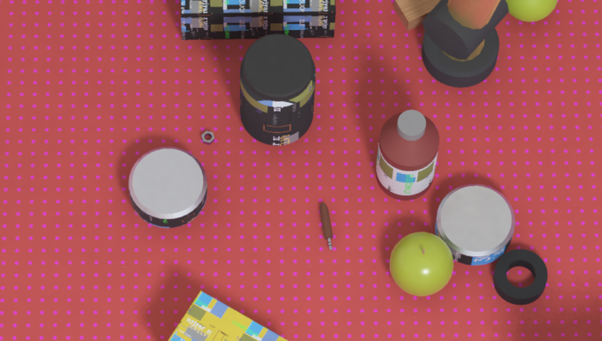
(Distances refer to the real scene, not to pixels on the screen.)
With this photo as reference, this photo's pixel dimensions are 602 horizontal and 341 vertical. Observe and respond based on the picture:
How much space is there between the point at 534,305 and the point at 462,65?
0.283 m

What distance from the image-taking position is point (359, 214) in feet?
9.722

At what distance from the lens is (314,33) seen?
3.034 meters

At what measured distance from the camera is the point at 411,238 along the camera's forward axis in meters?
2.893

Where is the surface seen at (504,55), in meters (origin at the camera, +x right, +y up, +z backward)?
(0.229, 0.130, -3.043)

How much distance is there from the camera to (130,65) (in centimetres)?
302.9

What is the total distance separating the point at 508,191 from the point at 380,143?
0.572 ft

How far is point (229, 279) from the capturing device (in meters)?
2.930

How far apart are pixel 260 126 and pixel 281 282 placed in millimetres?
172

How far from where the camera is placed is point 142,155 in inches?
116.21

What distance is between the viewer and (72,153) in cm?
298.5

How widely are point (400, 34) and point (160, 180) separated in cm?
33.1

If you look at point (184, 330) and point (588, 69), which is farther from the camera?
point (588, 69)

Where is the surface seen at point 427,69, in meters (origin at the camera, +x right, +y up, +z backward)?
(0.142, 0.112, -3.027)

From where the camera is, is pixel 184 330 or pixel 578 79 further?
pixel 578 79

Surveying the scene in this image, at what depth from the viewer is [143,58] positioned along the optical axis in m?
3.032

